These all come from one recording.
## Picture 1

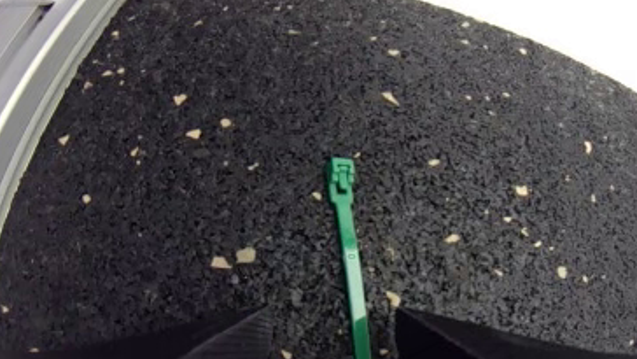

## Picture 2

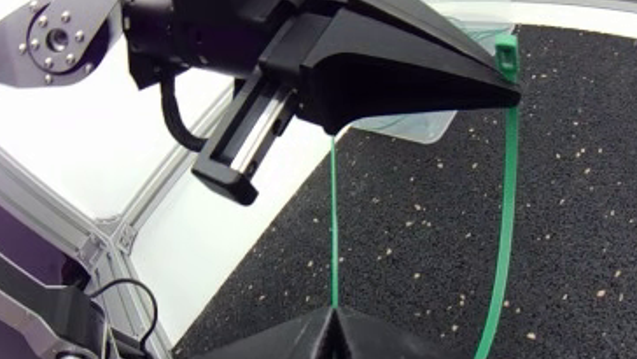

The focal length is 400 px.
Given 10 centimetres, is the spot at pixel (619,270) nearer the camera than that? No.
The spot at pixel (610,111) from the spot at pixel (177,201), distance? 65.7 centimetres.
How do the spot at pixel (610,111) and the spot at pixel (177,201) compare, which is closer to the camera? The spot at pixel (610,111).
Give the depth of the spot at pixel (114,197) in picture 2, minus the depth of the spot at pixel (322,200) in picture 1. 58.7 centimetres.
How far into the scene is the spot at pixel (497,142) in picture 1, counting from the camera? 15.1 centimetres.
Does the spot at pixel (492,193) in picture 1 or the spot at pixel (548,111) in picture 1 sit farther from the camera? The spot at pixel (548,111) in picture 1.
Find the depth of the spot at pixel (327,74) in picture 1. 15.6 centimetres.
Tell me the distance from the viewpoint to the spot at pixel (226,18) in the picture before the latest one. 16.6 centimetres.
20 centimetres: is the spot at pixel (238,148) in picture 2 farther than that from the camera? No.
